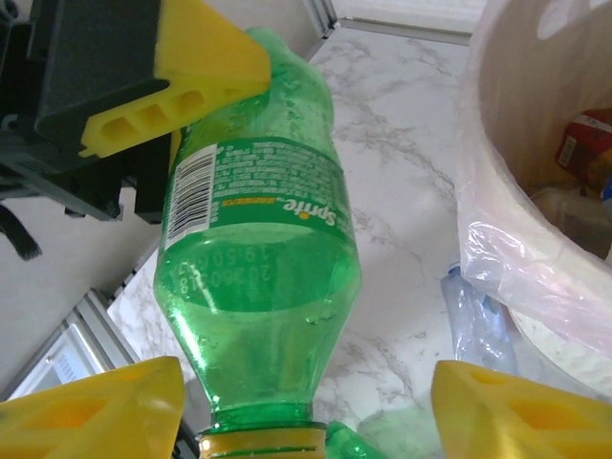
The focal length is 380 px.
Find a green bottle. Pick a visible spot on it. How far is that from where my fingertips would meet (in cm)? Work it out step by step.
Where the fingertips would meet: pixel (308, 377), depth ~ 9.3 cm
Green bottle: pixel (253, 239), depth ~ 9.2 cm
Ahead = object depth - fingertip depth = 9.2 - 9.3 = -0.1 cm
Right of the fingertips ~ -1.3 cm
Down from the fingertips ~ -3.4 cm
Straight-line distance = sqrt(ahead**2 + right**2 + down**2) = sqrt((-0.1)**2 + (-1.3)**2 + (-3.4)**2) = 3.6 cm
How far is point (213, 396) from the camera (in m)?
0.088
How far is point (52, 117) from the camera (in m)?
0.102
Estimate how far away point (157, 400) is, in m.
0.076
